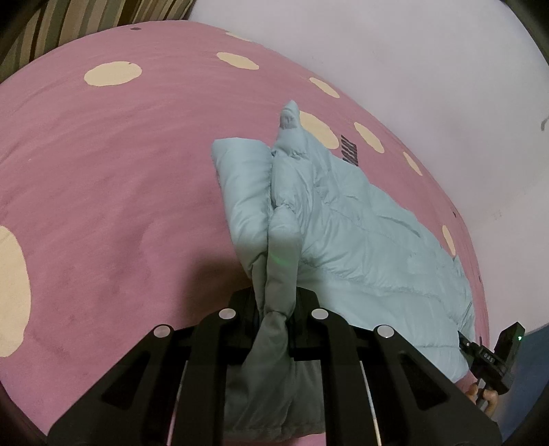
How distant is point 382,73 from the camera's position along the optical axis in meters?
0.53

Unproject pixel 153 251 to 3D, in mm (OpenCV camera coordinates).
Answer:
(-78, 20, 119)

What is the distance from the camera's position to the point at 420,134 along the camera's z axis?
630 millimetres

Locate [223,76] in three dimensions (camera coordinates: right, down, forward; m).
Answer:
(-0.089, -0.251, 0.296)

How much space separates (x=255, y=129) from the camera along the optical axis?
0.819 feet

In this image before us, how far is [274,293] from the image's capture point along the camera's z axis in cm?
7.9

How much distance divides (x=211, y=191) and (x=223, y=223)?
1.23 inches

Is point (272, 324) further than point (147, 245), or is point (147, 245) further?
point (147, 245)

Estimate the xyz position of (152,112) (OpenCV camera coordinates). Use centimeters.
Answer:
(-13.4, -11.9, 18.1)

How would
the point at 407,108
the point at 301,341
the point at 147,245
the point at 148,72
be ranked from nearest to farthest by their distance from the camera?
the point at 301,341 < the point at 147,245 < the point at 148,72 < the point at 407,108

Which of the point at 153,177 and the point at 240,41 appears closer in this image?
the point at 153,177

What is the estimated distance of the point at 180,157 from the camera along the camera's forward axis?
0.561 ft

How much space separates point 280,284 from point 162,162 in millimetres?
147

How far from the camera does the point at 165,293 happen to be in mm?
111

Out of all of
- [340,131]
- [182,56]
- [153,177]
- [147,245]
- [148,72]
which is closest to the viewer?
[147,245]

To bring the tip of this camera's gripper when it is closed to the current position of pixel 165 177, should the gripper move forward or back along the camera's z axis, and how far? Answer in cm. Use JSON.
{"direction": "forward", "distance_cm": 2.3}

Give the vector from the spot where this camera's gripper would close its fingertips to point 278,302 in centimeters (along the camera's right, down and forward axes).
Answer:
(0.2, -0.3, -5.3)

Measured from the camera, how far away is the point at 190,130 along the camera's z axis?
19.5 cm

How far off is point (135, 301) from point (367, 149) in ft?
1.58

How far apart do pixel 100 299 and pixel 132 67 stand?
331 millimetres

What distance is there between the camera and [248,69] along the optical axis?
14.21 inches

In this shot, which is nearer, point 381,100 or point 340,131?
point 340,131

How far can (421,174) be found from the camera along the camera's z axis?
0.59 m

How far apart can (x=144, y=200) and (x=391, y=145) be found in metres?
0.66

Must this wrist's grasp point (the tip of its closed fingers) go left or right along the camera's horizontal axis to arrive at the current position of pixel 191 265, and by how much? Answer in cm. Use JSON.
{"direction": "left", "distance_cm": 5.4}

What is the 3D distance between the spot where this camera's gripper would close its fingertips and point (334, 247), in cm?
5.1

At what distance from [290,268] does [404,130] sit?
2.758ft
